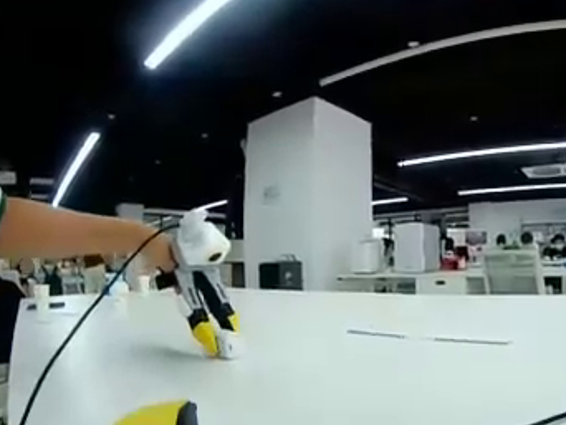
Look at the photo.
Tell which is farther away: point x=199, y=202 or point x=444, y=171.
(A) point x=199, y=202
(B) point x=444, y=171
A
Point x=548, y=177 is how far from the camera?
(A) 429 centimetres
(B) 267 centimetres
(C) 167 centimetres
A
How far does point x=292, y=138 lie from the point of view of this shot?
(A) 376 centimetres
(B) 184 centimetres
A
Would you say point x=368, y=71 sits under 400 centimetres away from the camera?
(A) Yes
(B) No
A
